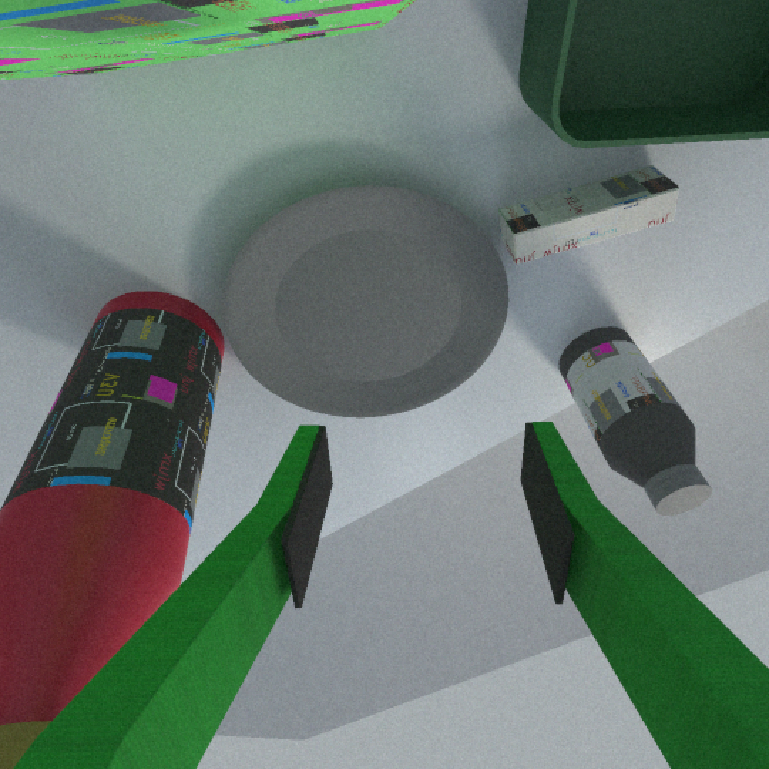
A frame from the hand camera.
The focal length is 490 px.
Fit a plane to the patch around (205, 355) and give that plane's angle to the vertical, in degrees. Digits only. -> 0
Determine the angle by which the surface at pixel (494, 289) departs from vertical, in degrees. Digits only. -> 68
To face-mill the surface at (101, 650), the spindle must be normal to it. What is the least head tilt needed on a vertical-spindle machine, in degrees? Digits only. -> 64
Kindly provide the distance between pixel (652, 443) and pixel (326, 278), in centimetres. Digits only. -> 19.7
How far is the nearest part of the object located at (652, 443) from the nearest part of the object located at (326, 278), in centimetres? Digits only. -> 5.8
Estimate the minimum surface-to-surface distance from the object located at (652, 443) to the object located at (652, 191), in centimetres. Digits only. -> 8.6
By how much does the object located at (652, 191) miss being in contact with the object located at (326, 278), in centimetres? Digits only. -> 0.5
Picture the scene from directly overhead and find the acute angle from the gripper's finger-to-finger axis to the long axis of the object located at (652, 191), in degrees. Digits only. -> 12
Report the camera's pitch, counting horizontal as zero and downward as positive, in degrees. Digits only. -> 45
